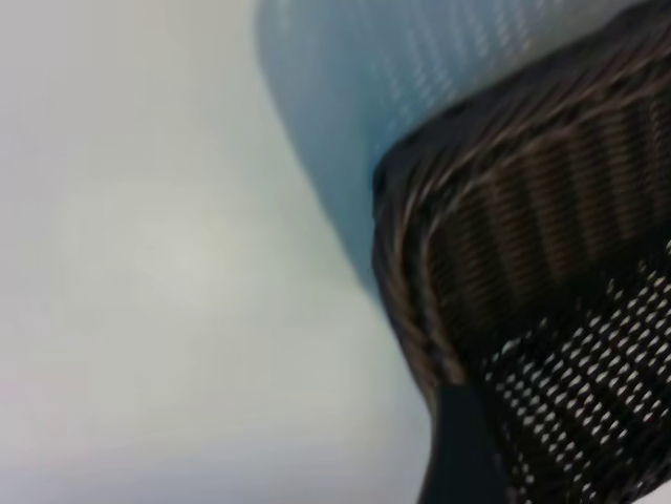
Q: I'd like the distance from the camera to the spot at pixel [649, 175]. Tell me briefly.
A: I'd estimate 32.3 centimetres.
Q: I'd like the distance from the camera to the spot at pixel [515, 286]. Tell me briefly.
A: I'd estimate 32.4 centimetres.
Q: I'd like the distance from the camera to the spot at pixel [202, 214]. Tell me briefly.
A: I'd estimate 25.1 centimetres.
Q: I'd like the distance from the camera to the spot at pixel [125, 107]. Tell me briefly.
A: I'd estimate 21.9 centimetres.
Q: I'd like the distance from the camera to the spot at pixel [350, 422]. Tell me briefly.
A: I'd estimate 34.5 centimetres.
